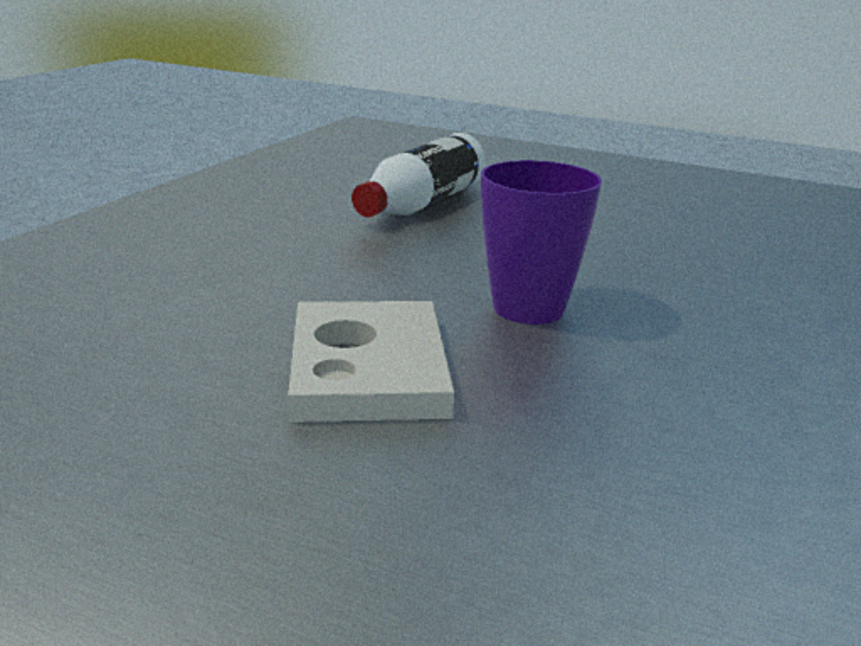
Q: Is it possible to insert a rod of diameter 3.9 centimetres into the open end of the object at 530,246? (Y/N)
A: Y
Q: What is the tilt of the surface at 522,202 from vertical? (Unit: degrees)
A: 4
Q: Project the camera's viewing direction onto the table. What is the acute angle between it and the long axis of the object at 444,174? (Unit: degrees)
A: 30
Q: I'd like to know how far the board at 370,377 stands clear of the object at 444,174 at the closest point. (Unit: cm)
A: 18.2
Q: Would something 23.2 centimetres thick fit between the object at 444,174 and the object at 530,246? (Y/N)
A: N
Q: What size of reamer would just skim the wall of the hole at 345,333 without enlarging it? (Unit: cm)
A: 3.9
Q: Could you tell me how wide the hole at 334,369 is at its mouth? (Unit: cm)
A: 2.5
